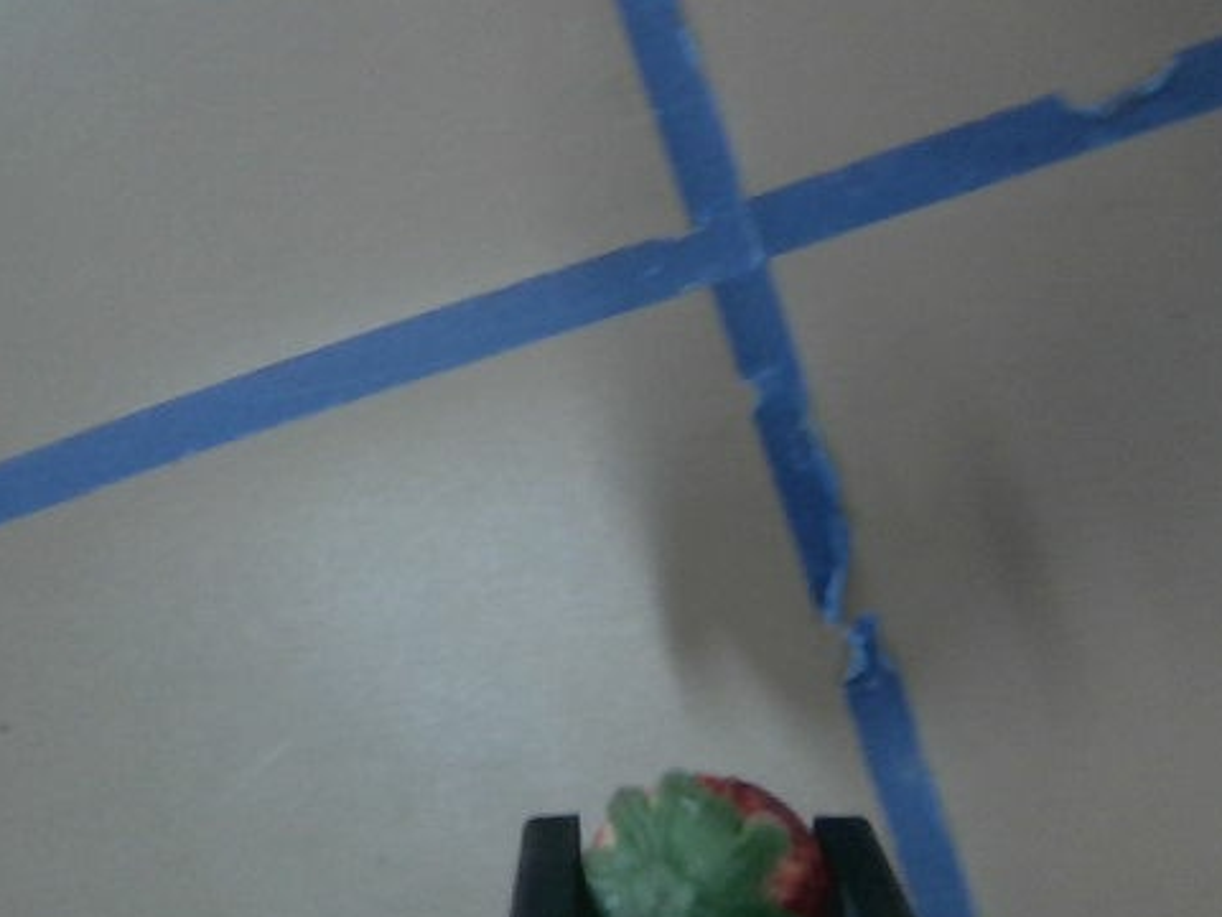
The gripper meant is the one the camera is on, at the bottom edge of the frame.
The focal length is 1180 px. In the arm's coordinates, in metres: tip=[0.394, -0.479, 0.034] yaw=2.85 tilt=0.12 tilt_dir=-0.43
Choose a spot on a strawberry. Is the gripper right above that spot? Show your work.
Strawberry: at (709, 882)
Spot straight below the gripper: (696, 890)
Gap right in the picture ≈ 0.003 m
Gap up in the picture ≈ 0.012 m
Picture right, in the arm's axes = (cos(yaw), sin(yaw)) = (cos(2.85), sin(2.85)) = (-0.958, 0.287)
Picture up, in the arm's axes = (-sin(yaw), cos(yaw)) = (-0.287, -0.958)
Move = gap right × picture right + gap up × picture up = 0.003 × (-0.958, 0.287) + 0.012 × (-0.287, -0.958) = (-0.006, -0.011) m
New position = tip + move = (0.394, -0.479) + (-0.006, -0.011) = (0.388, -0.490) m
Length of the move = √((-0.006)² + (-0.011)²) = 0.013 m
Lined up (within 0.02 m)? 0.013 < 0.02, so yes
